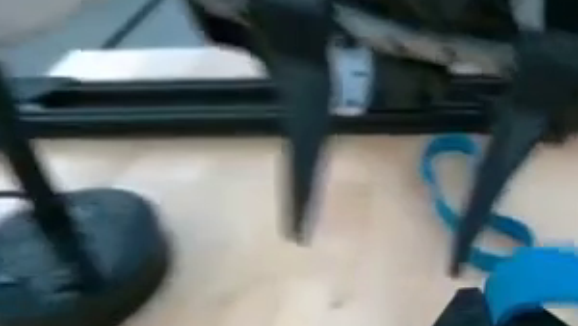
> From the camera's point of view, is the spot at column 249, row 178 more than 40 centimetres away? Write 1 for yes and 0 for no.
1
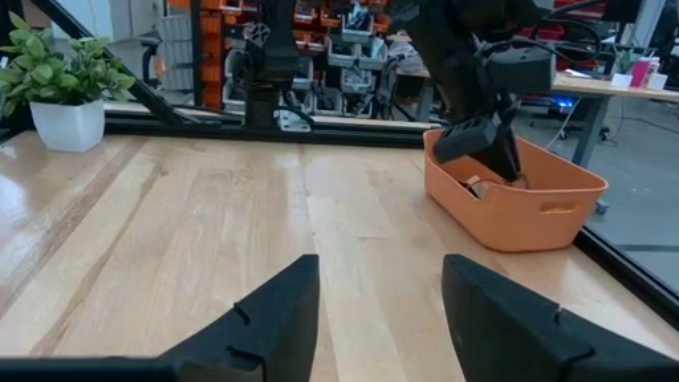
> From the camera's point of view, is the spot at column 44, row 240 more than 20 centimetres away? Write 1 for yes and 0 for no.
1
